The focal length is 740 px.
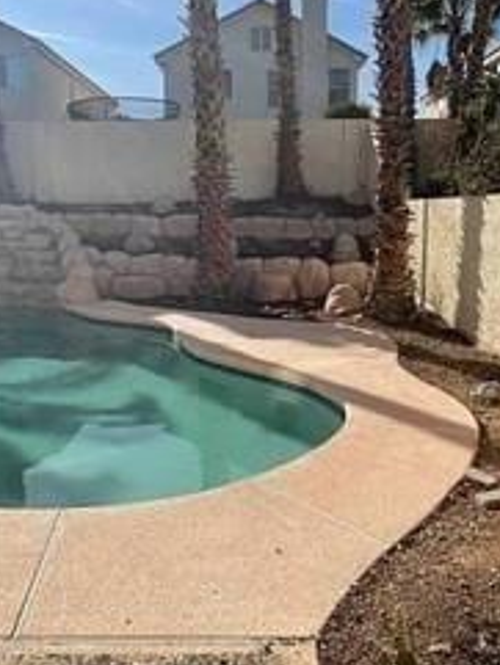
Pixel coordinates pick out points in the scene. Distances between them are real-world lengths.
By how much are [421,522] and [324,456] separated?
4.20ft

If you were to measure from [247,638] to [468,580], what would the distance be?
3.94 ft

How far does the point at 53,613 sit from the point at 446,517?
92.7 inches

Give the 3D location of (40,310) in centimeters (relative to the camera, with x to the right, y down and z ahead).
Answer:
(-392, -42, 1377)

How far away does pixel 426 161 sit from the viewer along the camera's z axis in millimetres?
17575

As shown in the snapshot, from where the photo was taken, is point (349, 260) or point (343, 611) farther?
point (349, 260)

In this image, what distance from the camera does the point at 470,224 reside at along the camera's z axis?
940 centimetres

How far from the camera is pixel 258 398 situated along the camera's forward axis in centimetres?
853

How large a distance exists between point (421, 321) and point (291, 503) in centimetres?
676

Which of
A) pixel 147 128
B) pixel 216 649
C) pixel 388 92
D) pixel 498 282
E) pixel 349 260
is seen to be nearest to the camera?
pixel 216 649

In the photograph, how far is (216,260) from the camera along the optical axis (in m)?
13.3

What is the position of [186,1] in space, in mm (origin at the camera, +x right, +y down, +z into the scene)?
(-1061, -5569, 12336)

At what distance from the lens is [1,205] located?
16330 mm

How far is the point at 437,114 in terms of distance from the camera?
22.3 metres

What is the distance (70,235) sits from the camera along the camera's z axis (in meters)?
15.0

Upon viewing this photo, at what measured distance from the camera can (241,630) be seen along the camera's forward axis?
10.8 feet

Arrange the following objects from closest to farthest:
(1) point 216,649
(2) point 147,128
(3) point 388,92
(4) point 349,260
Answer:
(1) point 216,649 → (3) point 388,92 → (4) point 349,260 → (2) point 147,128

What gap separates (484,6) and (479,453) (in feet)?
50.3

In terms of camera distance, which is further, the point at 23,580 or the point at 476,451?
the point at 476,451

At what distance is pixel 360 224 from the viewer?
16248 millimetres

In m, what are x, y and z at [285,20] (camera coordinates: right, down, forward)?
(0.89, -7.67, 18.07)

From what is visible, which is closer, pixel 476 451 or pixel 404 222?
pixel 476 451

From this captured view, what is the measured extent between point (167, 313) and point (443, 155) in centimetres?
818
